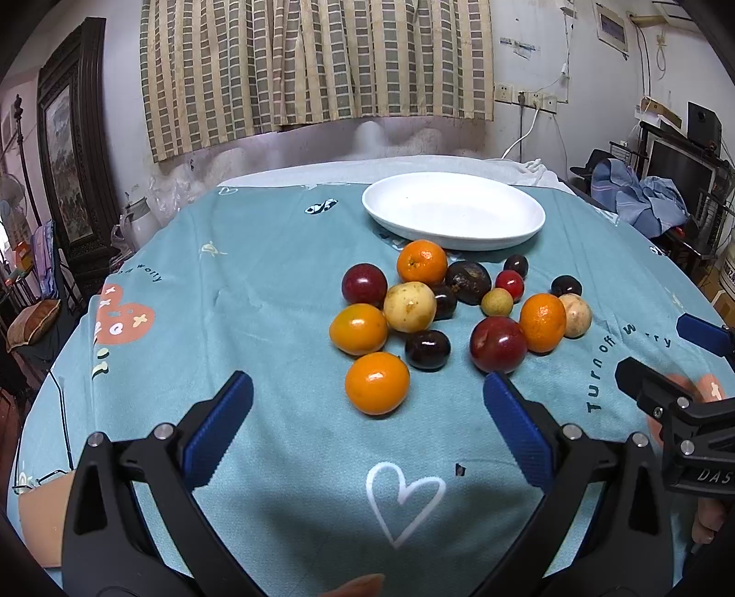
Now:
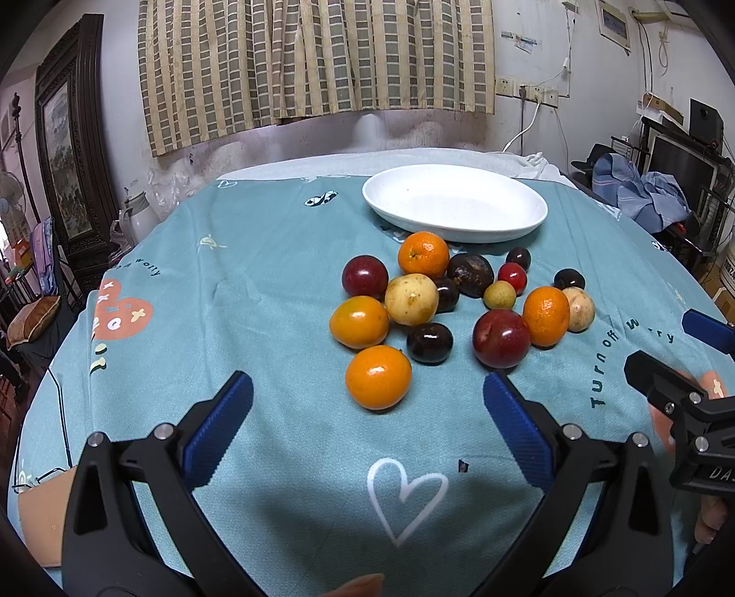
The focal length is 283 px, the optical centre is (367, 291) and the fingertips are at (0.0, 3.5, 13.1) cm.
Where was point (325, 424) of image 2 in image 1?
[325, 429]
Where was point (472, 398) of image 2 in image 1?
[469, 404]
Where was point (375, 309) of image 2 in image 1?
[374, 317]
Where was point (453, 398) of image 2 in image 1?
[450, 404]
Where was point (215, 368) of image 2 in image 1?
[217, 374]
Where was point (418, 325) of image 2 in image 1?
[416, 332]
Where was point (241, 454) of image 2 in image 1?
[243, 458]
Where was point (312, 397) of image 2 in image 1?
[312, 403]
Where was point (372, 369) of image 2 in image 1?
[371, 375]
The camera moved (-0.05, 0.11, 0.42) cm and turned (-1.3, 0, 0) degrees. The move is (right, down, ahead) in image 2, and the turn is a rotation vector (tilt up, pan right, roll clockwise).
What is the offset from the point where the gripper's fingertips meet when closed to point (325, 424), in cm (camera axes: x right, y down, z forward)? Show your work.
Same point in image 1: (325, 429)
Lens distortion: small
Without the rotation = (325, 429) rotated by (1.3, 0, 0) degrees = (325, 421)
Shift in y = 421 - 424 = -3 px, too small to triangulate
Estimated depth ≈ 15.6 cm
Right of the camera ≈ -2.5 cm
Down from the camera ≈ 8.0 cm
From the fingertips = (right, down, depth) - fingertips = (-2.5, 8.0, 15.6) - (0.0, 3.5, 13.1) = (-2.5, 4.5, 2.5) cm
Would closing now pinch that exact spot? no
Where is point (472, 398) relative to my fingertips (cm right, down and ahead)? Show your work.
Same point in image 1: (469, 404)
Lens distortion: too large to triangulate
Estimated depth ≈ 16.3 cm
Right of the camera ≈ 6.7 cm
Down from the camera ≈ 6.9 cm
From the fingertips = (right, down, depth) - fingertips = (6.7, 6.9, 16.3) - (0.0, 3.5, 13.1) = (6.7, 3.4, 3.2) cm
Would closing now pinch that exact spot? no
